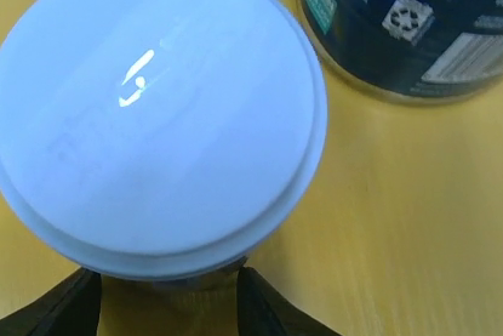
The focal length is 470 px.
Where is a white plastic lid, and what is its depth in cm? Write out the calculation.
Position in the image: (155, 100)
Endpoints: (39, 0), (271, 232)
Size in pixels = √((271 - 39)² + (232 - 0)²) = 328 px
Actual size ≈ 6.3 cm
Depth = focal length · actual size / size in pixels = 470 · 6.3 / 328 = 9.0 cm
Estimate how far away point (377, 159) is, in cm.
16.0
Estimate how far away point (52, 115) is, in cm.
8.4
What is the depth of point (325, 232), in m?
0.156
